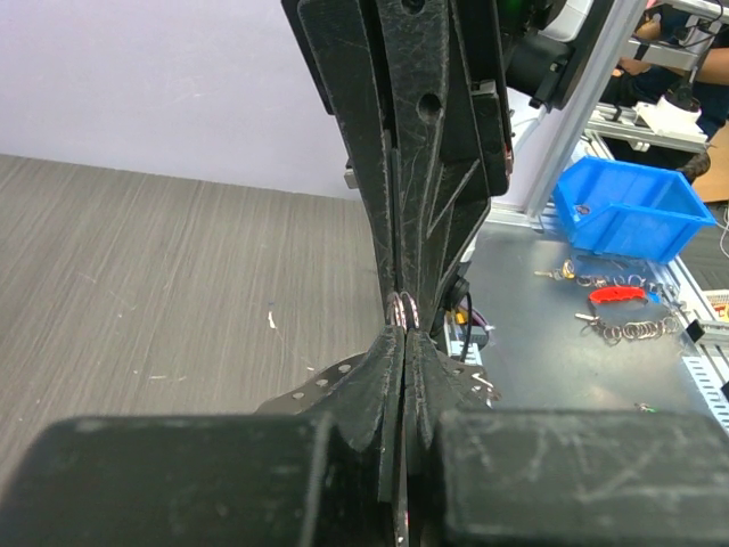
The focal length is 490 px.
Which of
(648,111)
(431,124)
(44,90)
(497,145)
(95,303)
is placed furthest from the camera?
(648,111)

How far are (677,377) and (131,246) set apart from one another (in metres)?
0.81

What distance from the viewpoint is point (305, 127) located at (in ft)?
2.64

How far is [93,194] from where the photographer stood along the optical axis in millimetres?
779

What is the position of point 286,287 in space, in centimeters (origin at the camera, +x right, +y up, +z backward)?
(-10.7, -2.0, -70.2)

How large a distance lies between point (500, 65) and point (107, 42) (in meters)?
0.72

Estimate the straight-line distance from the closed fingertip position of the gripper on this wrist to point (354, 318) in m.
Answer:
0.53

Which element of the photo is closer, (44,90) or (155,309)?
(155,309)

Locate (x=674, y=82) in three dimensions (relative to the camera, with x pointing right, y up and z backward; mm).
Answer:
(840, 518, -1255)

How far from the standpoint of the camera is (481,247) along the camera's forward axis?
0.83 meters

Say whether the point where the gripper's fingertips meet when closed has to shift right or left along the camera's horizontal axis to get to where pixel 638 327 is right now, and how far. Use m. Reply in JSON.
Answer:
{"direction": "right", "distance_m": 0.424}

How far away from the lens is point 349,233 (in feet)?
2.65

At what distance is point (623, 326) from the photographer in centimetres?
74.1

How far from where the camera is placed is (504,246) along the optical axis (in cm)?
84.5

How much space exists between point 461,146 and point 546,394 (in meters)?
0.53

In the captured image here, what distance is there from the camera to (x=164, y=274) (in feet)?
2.25

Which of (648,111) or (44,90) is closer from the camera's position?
(44,90)

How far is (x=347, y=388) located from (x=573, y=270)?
81.3cm

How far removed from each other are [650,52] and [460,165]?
0.85m

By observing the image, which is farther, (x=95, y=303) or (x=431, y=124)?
(x=95, y=303)

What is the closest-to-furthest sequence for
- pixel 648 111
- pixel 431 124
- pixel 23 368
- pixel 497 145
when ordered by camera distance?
pixel 431 124
pixel 497 145
pixel 23 368
pixel 648 111

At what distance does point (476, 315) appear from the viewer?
71.2cm

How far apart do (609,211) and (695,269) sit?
1.94 metres

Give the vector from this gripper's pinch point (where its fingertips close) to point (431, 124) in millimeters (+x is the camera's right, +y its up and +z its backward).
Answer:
(11, 69, -15)

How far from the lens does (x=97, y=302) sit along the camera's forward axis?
63.7 cm

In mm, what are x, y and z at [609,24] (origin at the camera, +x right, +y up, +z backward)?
(357, 363, -683)

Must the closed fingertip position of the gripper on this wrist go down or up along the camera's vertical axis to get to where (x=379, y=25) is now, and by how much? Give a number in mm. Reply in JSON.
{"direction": "up", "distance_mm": 102}
